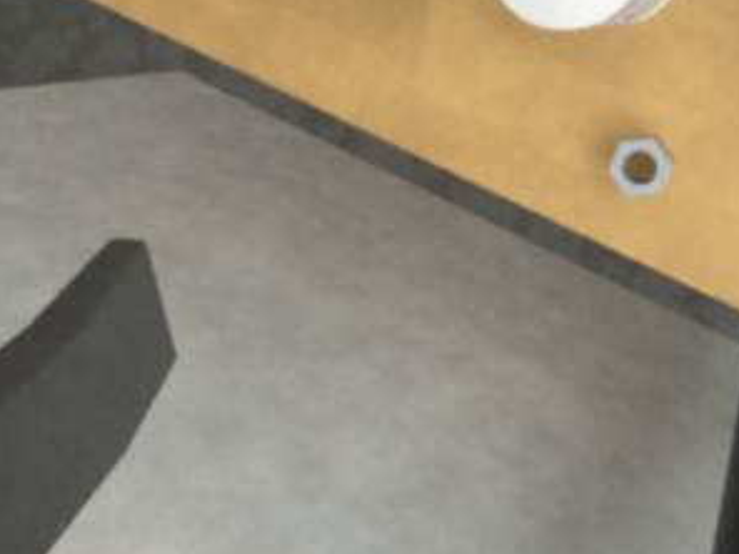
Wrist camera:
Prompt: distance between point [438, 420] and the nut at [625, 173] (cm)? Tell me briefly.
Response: Somewhere around 48.5 centimetres.

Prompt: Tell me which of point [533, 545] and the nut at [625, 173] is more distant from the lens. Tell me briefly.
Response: Point [533, 545].

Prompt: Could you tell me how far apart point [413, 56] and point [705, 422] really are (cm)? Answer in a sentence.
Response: I'd say 73.2 centimetres.

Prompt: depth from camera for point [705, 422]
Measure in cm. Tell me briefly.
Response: Looks like 101.1 centimetres.

